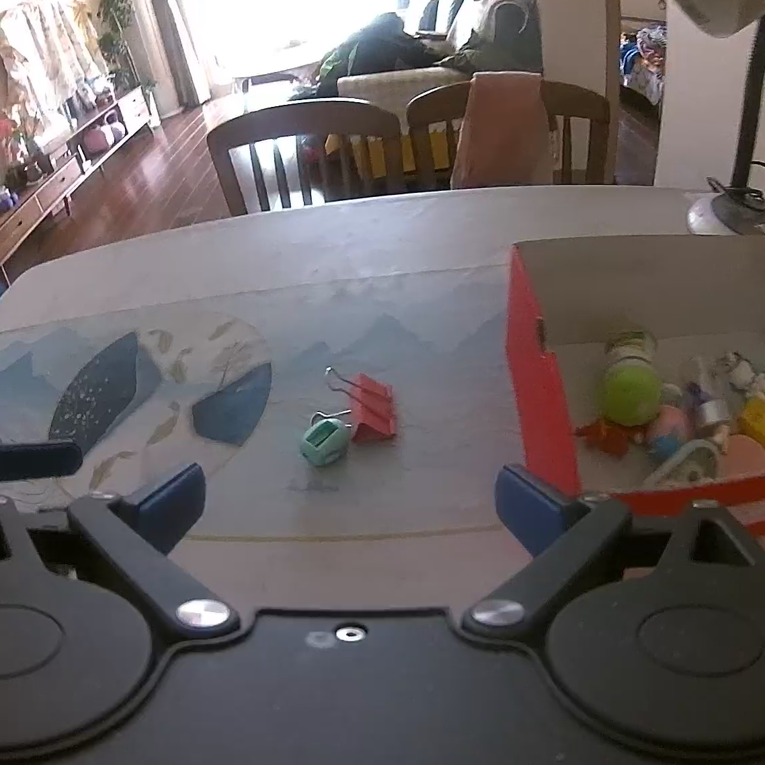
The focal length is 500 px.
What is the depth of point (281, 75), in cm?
298.5
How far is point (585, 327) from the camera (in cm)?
38.3
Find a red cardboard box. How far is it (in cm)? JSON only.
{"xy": [760, 298], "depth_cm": 33.6}
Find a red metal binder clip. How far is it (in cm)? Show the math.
Position in the image: (372, 398)
Endpoints: (358, 374), (365, 442)
Size in the image = sqrt((365 - 358)^2 + (442 - 374)^2) = 68 px
True size ≈ 5.1 cm
Depth = focal length * true size / size in the image = 500 * 5.1 / 68 = 37.5 cm
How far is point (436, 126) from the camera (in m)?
0.99
